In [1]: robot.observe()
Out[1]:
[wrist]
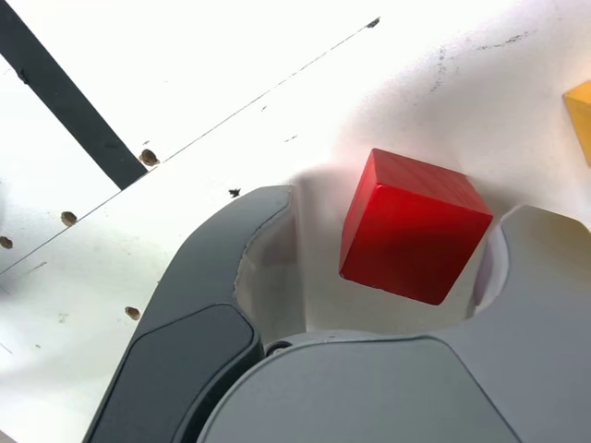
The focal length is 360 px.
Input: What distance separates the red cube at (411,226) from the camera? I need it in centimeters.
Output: Approximately 11.6 cm
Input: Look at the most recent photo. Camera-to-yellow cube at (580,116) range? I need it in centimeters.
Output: Approximately 12.4 cm
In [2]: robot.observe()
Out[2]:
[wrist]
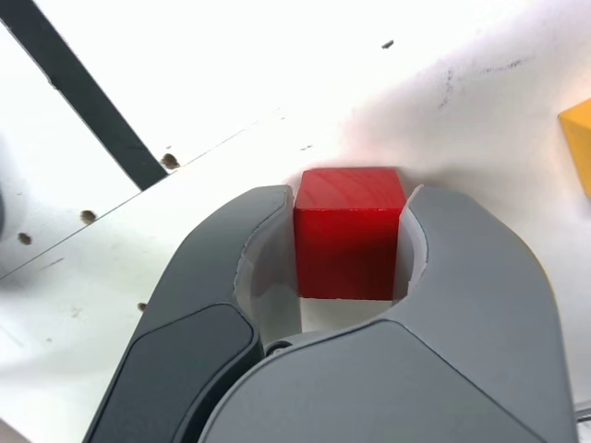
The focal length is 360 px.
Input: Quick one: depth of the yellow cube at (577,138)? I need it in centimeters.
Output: Approximately 13.6 cm
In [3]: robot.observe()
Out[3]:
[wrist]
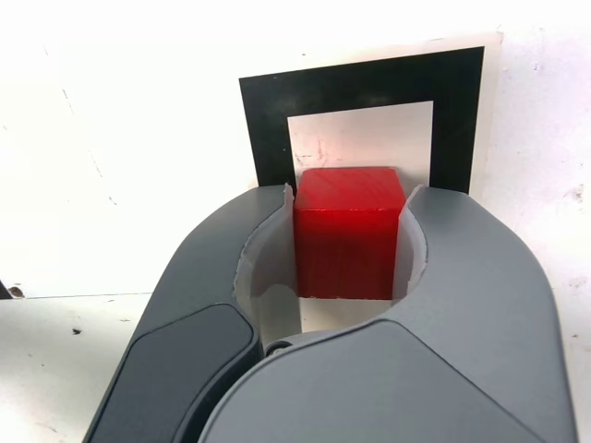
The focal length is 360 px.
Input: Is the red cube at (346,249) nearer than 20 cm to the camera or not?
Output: Yep
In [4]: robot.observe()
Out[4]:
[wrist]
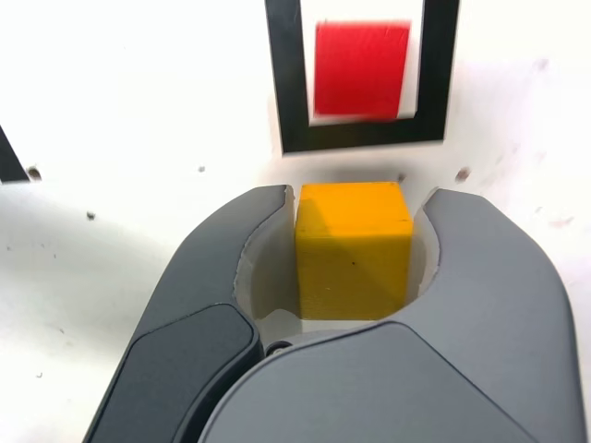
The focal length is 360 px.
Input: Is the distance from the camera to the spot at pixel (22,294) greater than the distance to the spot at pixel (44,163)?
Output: Yep
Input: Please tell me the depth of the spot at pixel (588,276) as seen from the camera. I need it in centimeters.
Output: Approximately 26.2 cm
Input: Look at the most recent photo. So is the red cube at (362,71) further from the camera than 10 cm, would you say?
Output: Yep
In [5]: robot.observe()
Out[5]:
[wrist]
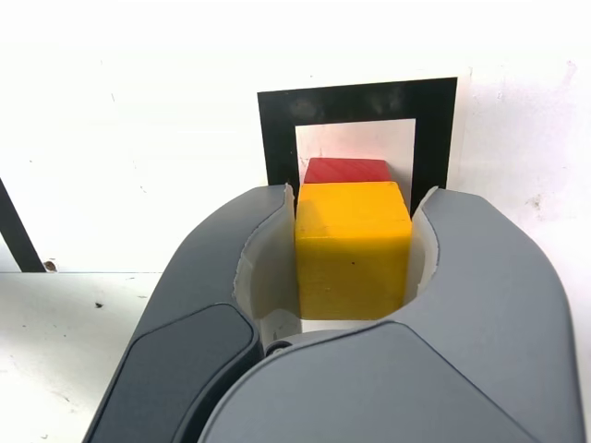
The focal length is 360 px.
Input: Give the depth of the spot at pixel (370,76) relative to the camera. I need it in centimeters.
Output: Approximately 17.5 cm
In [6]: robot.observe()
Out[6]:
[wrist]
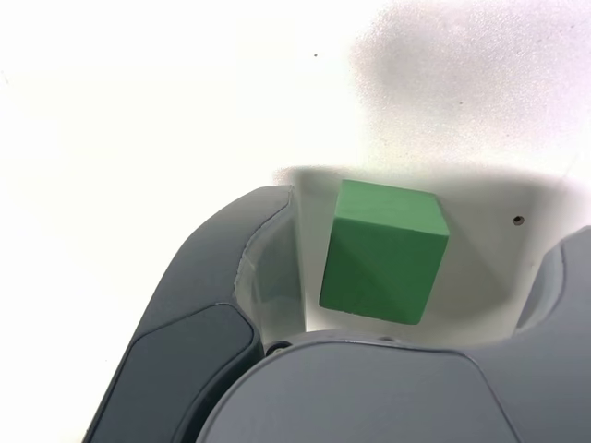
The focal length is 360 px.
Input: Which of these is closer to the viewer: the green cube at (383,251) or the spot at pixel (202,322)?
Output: The spot at pixel (202,322)
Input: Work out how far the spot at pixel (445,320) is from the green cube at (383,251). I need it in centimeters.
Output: Approximately 8.5 cm
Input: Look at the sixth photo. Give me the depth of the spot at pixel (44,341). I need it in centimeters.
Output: Approximately 24.8 cm
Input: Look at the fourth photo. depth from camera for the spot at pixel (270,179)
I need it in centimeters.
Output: Approximately 23.1 cm
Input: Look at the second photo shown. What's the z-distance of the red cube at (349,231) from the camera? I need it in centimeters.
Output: Approximately 12.0 cm
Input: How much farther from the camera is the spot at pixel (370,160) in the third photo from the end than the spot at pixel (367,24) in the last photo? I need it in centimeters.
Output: 9.2 cm
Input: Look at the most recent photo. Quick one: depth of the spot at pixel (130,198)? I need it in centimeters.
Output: Approximately 18.3 cm
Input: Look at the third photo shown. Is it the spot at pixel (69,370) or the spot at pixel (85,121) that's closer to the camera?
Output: The spot at pixel (85,121)
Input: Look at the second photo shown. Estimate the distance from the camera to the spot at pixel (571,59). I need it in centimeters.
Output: Approximately 13.2 cm
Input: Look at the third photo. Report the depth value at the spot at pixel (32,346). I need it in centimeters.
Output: Approximately 24.5 cm
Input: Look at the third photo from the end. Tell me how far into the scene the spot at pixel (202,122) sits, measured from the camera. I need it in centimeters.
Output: Approximately 21.4 cm
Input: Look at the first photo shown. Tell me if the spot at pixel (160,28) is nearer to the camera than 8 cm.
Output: Nope
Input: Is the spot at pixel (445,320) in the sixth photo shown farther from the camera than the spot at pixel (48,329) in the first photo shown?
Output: Nope
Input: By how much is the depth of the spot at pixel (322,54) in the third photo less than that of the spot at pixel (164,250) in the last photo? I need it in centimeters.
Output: 4.9 cm
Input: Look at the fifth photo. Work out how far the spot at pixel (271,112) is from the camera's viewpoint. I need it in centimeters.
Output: Approximately 18.8 cm
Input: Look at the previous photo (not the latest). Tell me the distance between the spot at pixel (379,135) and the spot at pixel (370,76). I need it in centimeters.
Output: Approximately 3.0 cm
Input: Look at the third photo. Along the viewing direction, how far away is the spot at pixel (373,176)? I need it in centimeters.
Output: Approximately 14.9 cm
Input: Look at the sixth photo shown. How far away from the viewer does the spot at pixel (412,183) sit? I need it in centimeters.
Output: Approximately 15.2 cm
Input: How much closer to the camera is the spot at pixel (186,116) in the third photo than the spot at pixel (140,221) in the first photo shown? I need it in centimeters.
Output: 2.5 cm
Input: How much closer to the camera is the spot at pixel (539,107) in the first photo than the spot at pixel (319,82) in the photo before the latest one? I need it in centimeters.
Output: 4.7 cm
